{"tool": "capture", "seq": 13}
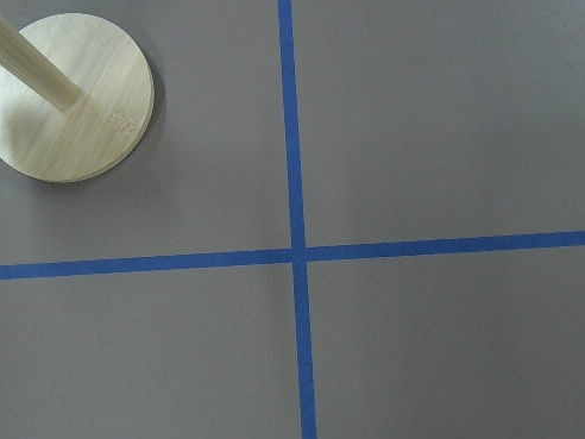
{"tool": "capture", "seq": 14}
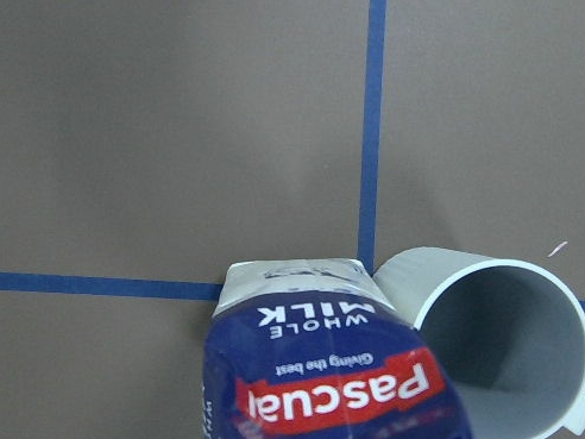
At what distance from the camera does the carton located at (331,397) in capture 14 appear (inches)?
6.3 inches

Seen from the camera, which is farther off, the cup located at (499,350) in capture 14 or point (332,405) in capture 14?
the cup located at (499,350) in capture 14

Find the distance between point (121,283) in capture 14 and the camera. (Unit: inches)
12.5 inches

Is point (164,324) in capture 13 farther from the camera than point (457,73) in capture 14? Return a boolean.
true

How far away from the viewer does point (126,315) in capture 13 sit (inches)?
15.3 inches

